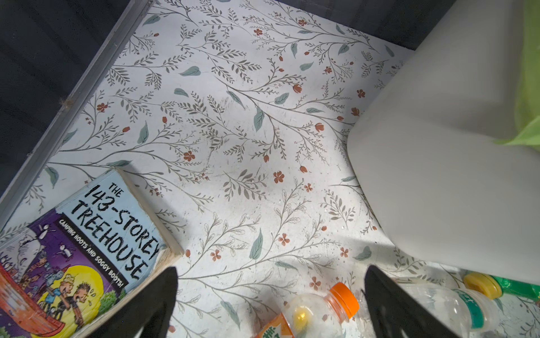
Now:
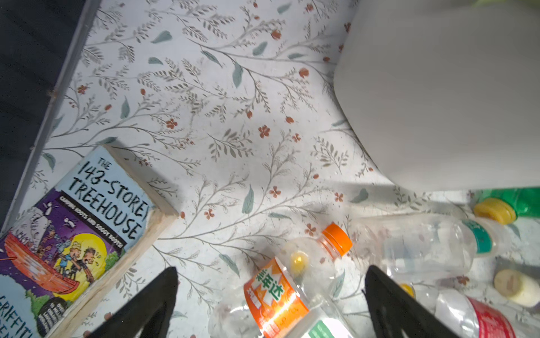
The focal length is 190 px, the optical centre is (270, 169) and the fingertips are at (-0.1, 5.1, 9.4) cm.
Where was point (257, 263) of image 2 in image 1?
[259, 315]
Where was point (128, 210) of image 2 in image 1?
[135, 244]
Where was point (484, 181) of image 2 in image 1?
[480, 267]
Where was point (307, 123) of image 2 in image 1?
[319, 175]
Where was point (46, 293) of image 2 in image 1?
[23, 334]
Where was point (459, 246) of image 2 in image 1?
[457, 319]
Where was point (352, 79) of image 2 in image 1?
[369, 147]
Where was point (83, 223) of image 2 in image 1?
[81, 253]
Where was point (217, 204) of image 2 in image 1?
[225, 246]
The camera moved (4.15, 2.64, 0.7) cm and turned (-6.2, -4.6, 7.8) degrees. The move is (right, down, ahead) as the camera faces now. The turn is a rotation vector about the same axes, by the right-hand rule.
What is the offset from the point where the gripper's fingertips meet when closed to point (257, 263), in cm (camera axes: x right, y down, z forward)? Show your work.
Same point in image 1: (259, 315)
Lens distortion: small
With the camera's turn undone = (259, 315) rotated by (6.2, 4.6, -7.8) degrees = (292, 284)
Parallax in x = 292 - 257 = 35 px
Pixels from centre = 292 - 270 = 22 px
Depth = (focal length * move right - pixels from centre * move ahead) / parallax = (190 * 4.15 - 22 * 0.7) / 35 = (788.5 - 15.4) / 35 = 773.1 / 35 = 22.1 cm
Right of the camera ≈ -1.5 cm
Down from the camera ≈ 10.3 cm
From the fingertips = (right, down, depth) - fingertips = (-1.5, 10.3, 22.1) - (-0.1, 5.1, 9.4) = (-1.4, 5.2, 12.7) cm
Would closing now pinch that exact spot? no
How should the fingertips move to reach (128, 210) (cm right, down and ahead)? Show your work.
Same point in image 1: (135, 244)
Lens distortion: small
With the camera's turn undone = (135, 244) rotated by (6.2, 4.6, -7.8) degrees = (170, 233)
Parallax in x = 170 - 128 = 42 px
Pixels from centre = 170 - 270 = -100 px
Depth = (focal length * move right - pixels from centre * move ahead) / parallax = (190 * 4.15 - (-100) * 0.7) / 42 = (788.5 - (-70)) / 42 = 858.5 / 42 = 20.4 cm
Right of the camera ≈ -15.2 cm
Down from the camera ≈ 4.2 cm
From the fingertips = (right, down, depth) - fingertips = (-15.2, 4.2, 20.4) - (-0.1, 5.1, 9.4) = (-15.1, -0.9, 11.0) cm
Would closing now pinch that exact spot? no
